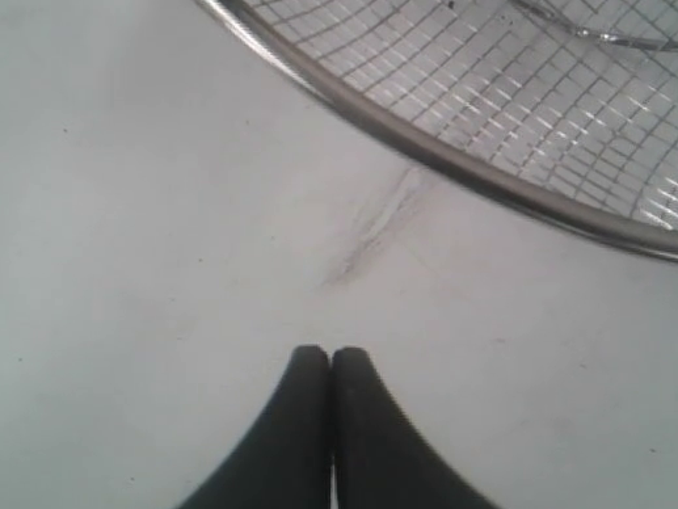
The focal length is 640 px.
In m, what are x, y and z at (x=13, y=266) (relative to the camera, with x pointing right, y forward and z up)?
(-0.119, 0.235, -0.004)

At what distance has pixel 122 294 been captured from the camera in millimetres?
226

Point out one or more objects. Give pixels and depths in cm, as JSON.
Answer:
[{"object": "worktop", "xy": [74, 206], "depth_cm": 22.4}]

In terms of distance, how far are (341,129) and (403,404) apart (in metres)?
0.089

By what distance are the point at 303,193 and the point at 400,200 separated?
0.031m

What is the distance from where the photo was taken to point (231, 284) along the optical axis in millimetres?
216

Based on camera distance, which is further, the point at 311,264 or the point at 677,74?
the point at 311,264

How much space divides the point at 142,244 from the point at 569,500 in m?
0.159

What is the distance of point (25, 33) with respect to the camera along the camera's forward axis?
0.215 meters

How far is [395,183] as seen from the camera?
19.6 centimetres

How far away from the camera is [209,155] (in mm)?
208

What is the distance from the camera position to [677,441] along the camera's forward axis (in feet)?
0.630

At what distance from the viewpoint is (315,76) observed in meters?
0.126

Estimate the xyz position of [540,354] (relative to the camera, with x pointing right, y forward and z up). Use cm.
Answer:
(6.0, 19.6, -3.0)

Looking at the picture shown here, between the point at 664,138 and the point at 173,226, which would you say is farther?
the point at 173,226

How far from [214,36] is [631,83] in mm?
122

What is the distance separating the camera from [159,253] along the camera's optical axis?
0.220 metres

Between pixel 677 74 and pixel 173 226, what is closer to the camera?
pixel 677 74
